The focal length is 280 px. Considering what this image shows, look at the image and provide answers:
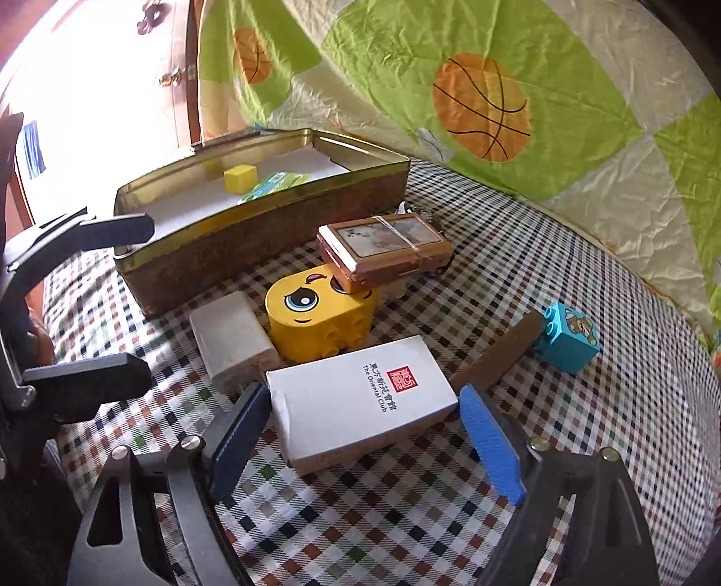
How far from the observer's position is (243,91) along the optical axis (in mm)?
457

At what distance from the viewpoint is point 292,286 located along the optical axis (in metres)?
0.141

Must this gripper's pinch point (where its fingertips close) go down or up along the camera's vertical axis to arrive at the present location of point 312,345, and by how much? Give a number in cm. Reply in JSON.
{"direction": "up", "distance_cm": 1.9}

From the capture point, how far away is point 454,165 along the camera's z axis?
0.381m

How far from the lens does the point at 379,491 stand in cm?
10.5

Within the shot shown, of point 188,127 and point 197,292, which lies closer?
point 197,292

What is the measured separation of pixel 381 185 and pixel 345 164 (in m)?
0.122

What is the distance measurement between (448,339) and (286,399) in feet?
0.353

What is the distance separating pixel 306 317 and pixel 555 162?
1.244 ft

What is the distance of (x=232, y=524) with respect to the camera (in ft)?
0.274

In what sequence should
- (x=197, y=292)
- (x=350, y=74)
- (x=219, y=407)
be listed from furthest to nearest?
(x=350, y=74), (x=197, y=292), (x=219, y=407)

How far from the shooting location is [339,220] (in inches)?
9.25

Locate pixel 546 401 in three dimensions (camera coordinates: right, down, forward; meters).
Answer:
(0.115, 0.057, 0.140)

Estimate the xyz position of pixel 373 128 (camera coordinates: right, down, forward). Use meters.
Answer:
(0.018, -0.326, 0.420)

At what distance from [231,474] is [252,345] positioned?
2.70 inches

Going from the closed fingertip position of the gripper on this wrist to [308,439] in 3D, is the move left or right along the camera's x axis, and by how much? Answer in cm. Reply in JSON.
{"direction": "left", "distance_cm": 2.2}

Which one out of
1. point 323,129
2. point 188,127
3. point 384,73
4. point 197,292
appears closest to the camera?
point 197,292

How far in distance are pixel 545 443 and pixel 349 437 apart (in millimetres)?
70

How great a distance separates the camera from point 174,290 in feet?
0.503

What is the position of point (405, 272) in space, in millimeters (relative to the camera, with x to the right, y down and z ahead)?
(23, -21, 149)

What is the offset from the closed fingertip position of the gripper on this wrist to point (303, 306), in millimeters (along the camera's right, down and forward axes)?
(-31, -39, 4)

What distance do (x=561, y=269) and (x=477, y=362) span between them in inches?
8.27

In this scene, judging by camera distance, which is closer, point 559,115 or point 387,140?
point 559,115

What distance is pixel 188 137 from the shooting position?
61.6cm

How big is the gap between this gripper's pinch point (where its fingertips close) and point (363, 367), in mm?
16

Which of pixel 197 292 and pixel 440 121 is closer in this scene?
pixel 197 292

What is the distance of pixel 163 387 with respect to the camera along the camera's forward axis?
0.121 metres
